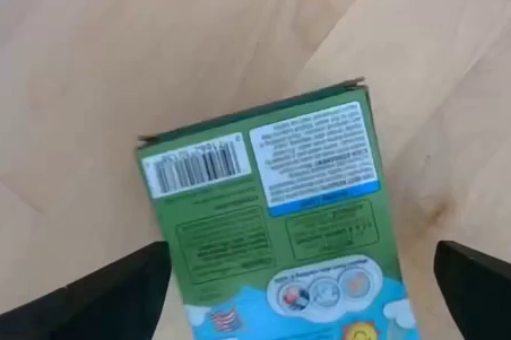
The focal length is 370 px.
### Which way and how far, horizontally and vertically, to line the fingers up with the crayon box @ [280, 242] in centimetres?
0.6 left / 0.3 up

